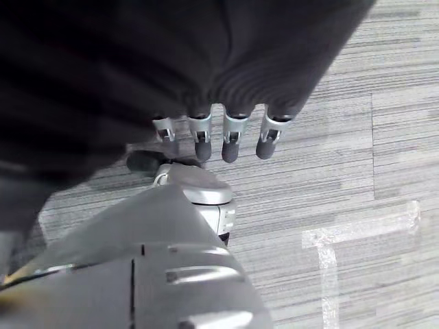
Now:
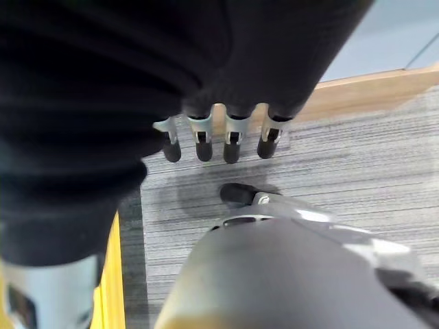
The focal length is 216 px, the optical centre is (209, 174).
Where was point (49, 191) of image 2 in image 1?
on the gripper
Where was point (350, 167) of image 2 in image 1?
[257, 133]
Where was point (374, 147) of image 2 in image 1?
hidden
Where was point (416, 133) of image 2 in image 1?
[314, 99]
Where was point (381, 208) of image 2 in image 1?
[281, 170]
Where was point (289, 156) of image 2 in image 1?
hidden
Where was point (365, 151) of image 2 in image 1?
hidden
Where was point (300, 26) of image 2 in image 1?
on the gripper
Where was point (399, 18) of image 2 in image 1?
out of view
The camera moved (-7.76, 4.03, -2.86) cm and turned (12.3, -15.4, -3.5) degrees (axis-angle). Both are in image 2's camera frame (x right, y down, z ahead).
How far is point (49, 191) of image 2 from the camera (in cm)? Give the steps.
Same point in image 1: it moves with the camera, so can't triangulate
Depth by eye ≈ 6.1 cm
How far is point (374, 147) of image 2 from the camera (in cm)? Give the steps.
Same point in image 1: hidden, so can't triangulate
Depth by eye ≈ 53.4 cm
